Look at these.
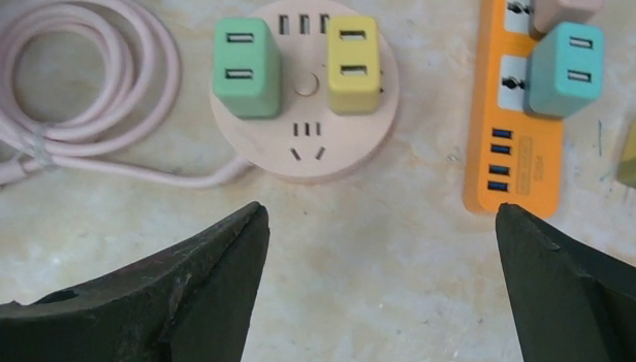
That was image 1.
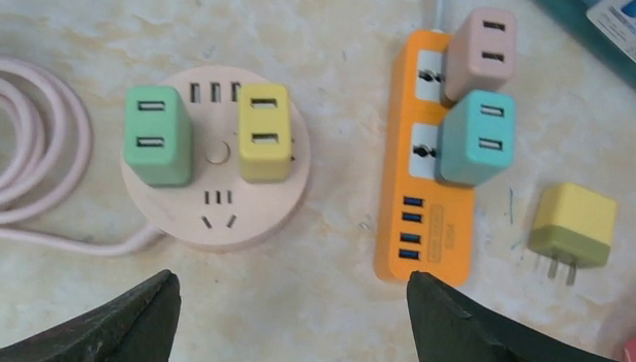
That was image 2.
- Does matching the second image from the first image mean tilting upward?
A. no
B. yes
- B. yes
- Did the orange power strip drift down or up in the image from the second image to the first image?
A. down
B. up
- B. up
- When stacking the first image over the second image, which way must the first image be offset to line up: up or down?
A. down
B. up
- A. down
